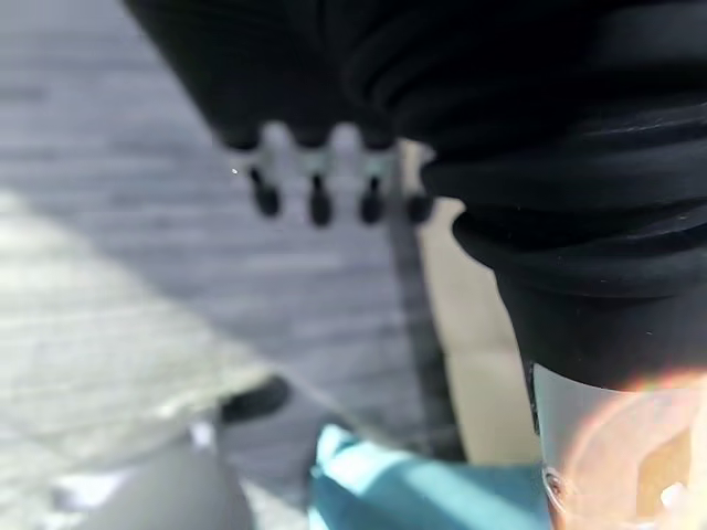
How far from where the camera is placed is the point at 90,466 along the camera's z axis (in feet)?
1.666

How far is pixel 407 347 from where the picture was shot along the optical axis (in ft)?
2.168

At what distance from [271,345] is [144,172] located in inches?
16.06

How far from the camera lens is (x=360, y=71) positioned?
7.1 centimetres

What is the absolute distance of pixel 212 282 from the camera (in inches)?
24.19

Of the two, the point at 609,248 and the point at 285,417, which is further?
the point at 285,417

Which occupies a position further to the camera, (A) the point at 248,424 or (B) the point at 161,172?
(B) the point at 161,172

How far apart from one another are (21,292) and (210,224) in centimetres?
30.8

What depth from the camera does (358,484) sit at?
434mm

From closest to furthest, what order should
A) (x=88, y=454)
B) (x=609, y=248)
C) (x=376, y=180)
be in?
(x=609, y=248)
(x=376, y=180)
(x=88, y=454)

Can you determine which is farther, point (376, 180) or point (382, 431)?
point (382, 431)

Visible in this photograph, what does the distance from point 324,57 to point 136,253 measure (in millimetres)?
657

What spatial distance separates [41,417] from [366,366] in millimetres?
502

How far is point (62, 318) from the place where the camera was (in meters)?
0.558

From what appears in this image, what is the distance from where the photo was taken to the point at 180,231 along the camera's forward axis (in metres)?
0.632

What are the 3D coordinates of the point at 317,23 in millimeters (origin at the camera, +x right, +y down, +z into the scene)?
(-8, -50, 67)

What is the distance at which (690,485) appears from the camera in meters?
0.111

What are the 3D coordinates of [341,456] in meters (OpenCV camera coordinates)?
(-0.029, 0.258, 0.519)

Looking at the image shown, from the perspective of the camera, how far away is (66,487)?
0.495 m

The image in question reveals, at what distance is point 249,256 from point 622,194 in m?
0.631

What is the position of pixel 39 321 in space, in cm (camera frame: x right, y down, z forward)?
(-51.2, 5.9, 55.0)

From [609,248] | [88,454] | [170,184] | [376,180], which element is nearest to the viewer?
[609,248]
